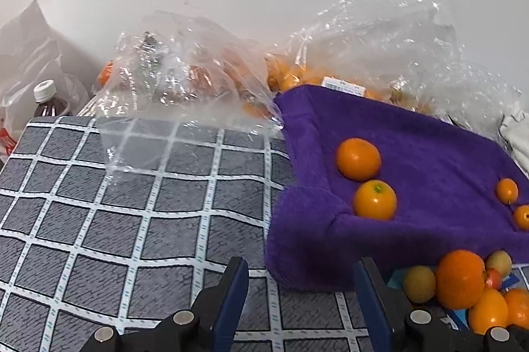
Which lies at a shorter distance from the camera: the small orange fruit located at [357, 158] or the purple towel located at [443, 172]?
the small orange fruit

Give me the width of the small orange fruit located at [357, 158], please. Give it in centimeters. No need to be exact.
roughly 4 cm

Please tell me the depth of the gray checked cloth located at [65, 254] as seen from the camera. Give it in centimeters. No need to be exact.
roughly 12 cm

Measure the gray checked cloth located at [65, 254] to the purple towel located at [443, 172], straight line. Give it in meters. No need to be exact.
roughly 0.37 m

